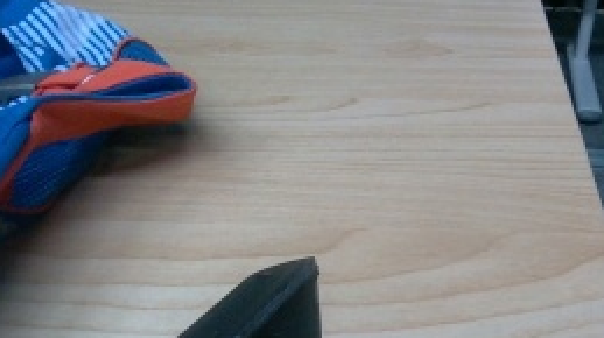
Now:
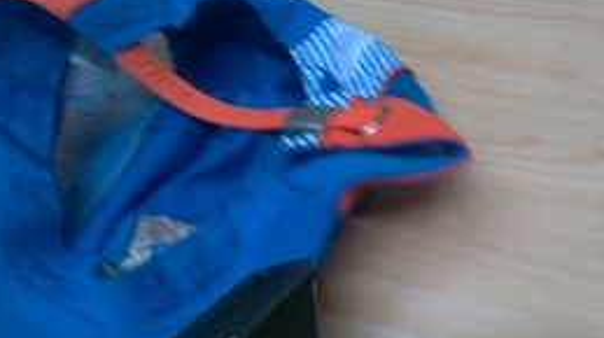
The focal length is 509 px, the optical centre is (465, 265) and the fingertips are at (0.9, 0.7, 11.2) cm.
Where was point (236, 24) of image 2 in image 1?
out of view
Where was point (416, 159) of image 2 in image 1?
[136, 96]
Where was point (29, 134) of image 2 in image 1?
out of view
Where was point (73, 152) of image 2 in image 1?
out of view
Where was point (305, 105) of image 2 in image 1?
[20, 75]
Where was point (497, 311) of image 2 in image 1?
[244, 226]
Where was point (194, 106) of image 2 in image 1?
out of view
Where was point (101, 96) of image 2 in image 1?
out of view
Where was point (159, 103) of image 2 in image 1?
out of view
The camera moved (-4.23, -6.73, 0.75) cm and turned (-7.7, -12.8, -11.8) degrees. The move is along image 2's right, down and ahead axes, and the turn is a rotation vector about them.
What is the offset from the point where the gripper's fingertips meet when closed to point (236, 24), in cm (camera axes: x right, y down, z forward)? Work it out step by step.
Same point in image 1: out of view, so can't triangulate
Depth by eye ≈ 23.5 cm
Right of the camera = (x − centre x) × depth ÷ focal length = (236 − 465) × 23.5 ÷ 509 = -10.6 cm
Down from the camera = (y − centre y) × depth ÷ focal length = (24 − 265) × 23.5 ÷ 509 = -11.1 cm
From the fingertips = (right, down, depth) − fingertips = (-10.6, -11.1, 23.5) − (0.9, 0.7, 11.2) = (-11.5, -11.8, 12.3) cm
If I closed now, would that point be between the fingertips? no
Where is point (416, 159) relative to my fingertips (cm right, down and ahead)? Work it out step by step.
Same point in image 1: (136, 96)
Lens distortion: small
Without the rotation = (136, 96) rotated by (7.7, 12.8, 11.8) degrees = (309, -13)
Shift in y = -13 − 159 = -172 px
Pixels from centre = -13 − 265 = -278 px
Depth = (focal length × move down − pixels from centre × move ahead) ÷ shift = (509 × (-6.73) − (-278) × 0.75) ÷ (-172) = (-3425.57 − (-208.5)) ÷ (-172) = -3217.07 ÷ (-172) = 18.7 cm
Right of the camera = (x − centre x) × depth ÷ focal length = (416 − 465) × 18.7 ÷ 509 = -1.8 cm
Down from the camera = (y − centre y) × depth ÷ focal length = (159 − 265) × 18.7 ÷ 509 = -3.9 cm
From the fingertips = (right, down, depth) − fingertips = (-1.8, -3.9, 18.7) − (0.9, 0.7, 11.2) = (-2.7, -4.6, 7.5) cm
If I closed now, would that point be between the fingertips? no
